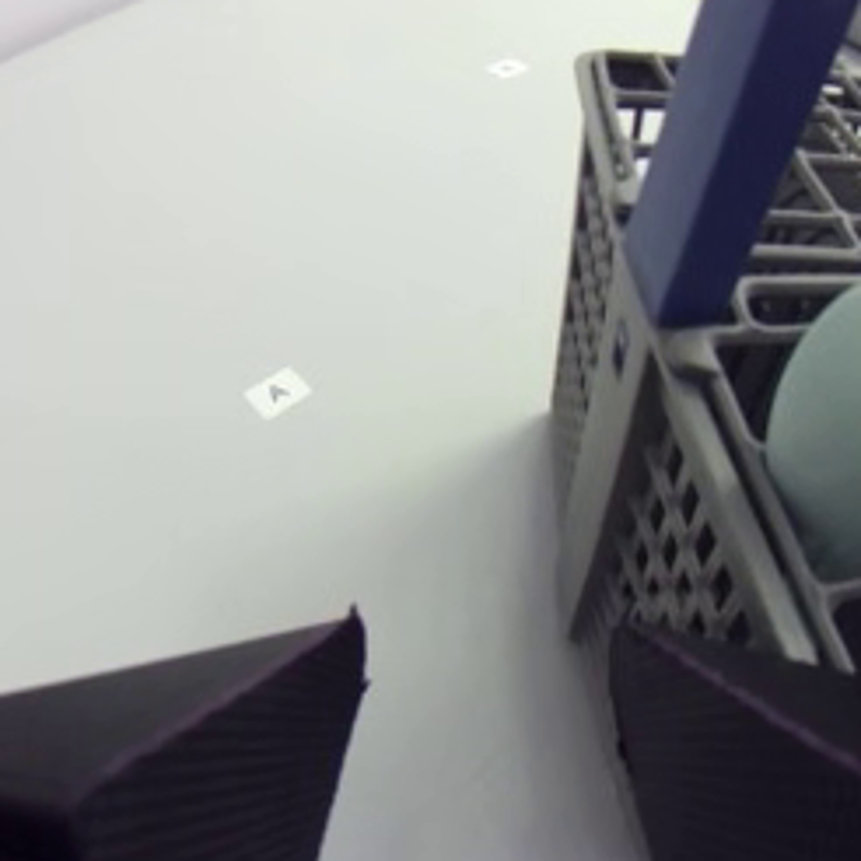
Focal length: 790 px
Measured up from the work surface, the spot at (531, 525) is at 0 mm.
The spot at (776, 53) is 154 mm above the work surface.
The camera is 195 mm above the work surface.
